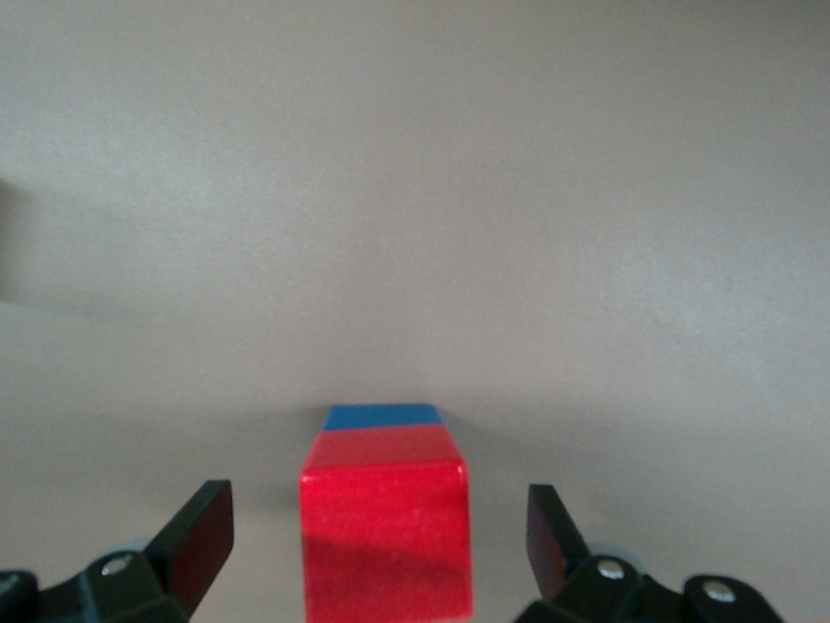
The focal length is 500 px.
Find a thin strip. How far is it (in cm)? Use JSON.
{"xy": [381, 417], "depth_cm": 21.5}
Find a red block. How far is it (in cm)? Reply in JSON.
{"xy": [387, 532], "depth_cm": 14.9}
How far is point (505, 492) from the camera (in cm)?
24.8
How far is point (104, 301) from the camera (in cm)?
22.9
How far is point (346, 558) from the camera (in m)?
0.148
